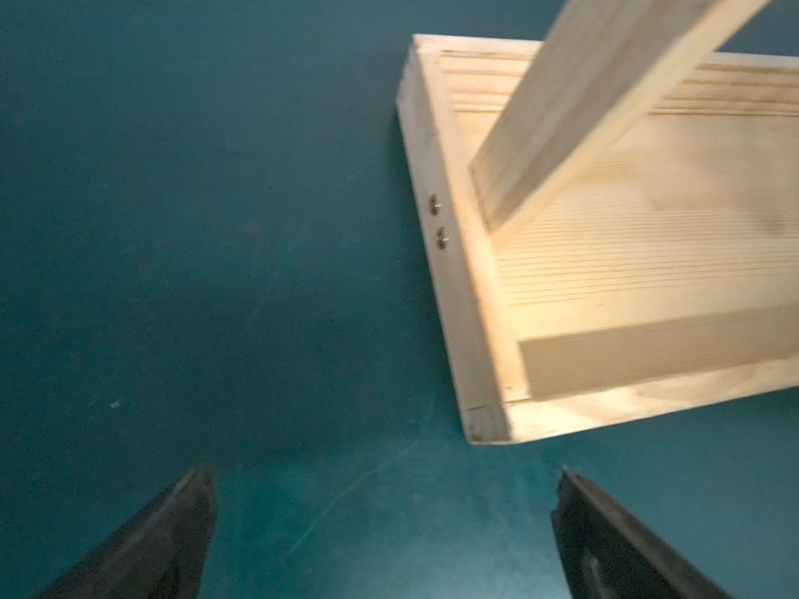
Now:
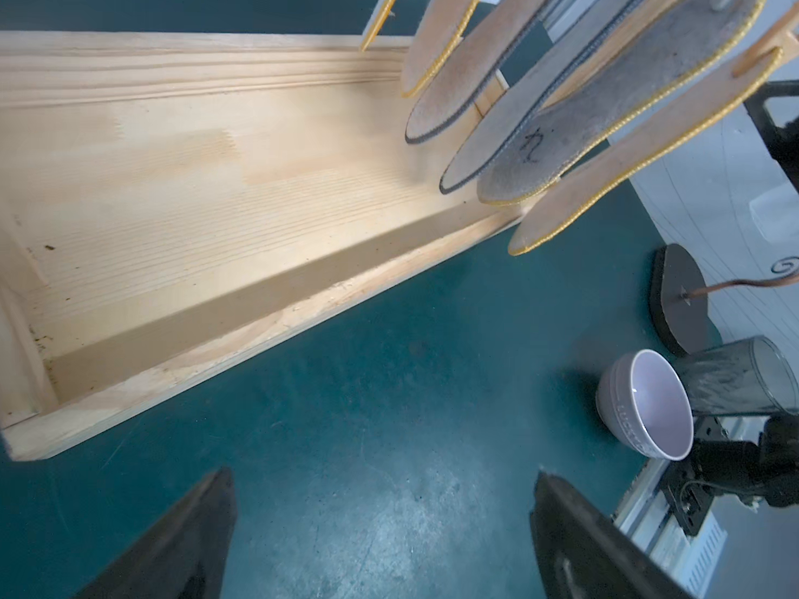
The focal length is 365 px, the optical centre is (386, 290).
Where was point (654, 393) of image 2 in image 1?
out of view
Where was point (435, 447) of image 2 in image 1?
out of view
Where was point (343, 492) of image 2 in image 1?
out of view
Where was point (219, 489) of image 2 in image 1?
on the gripper
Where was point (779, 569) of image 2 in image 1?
out of view
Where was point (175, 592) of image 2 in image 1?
on the gripper
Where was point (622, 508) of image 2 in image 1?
out of view
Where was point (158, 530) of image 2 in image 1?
on the gripper
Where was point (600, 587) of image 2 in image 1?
on the gripper
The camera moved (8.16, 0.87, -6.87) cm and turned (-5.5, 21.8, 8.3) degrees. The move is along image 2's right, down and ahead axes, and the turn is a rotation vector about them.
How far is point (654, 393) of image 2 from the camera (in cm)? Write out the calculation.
Match in image 1: out of view, so can't triangulate
Depth by eye ≈ 44.6 cm
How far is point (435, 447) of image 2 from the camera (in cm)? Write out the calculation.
Match in image 1: out of view, so can't triangulate
Depth by eye ≈ 33.3 cm
